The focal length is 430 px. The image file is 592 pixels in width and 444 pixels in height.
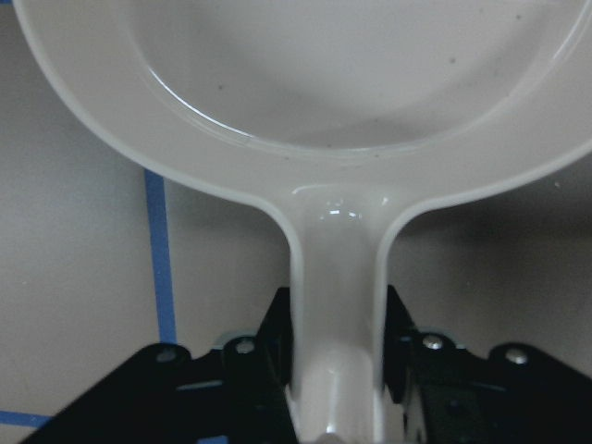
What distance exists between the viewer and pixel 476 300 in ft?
0.687

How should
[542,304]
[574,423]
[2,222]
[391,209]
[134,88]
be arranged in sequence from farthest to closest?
[2,222] → [542,304] → [134,88] → [391,209] → [574,423]

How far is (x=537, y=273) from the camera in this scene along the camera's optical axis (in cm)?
20.5

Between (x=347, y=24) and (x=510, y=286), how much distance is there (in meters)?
0.143

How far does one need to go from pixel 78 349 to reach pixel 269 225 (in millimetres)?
132

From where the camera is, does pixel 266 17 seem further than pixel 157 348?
Yes

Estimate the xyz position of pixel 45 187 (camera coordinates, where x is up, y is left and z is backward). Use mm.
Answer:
(18, 134, -225)

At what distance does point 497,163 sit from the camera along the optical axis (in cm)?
14.1

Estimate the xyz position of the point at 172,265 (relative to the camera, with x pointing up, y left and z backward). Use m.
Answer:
(-0.023, 0.067, -0.225)

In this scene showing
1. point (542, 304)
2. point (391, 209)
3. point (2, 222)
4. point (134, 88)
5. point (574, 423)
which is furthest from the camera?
point (2, 222)

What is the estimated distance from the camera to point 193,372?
0.101m

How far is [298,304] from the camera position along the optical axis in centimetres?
13.4

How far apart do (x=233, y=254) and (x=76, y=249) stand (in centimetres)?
8.7

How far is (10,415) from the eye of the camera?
9.96 inches

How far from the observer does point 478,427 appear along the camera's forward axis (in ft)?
0.250

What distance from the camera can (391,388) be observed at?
4.80 inches

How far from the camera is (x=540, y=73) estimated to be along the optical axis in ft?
0.540

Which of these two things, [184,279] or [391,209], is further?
[184,279]

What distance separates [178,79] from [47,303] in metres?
0.151

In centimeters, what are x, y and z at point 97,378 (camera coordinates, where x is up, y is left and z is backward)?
(-9.0, 11.5, -24.3)

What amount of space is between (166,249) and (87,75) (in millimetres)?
103

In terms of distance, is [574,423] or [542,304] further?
[542,304]

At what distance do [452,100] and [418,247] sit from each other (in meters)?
0.071
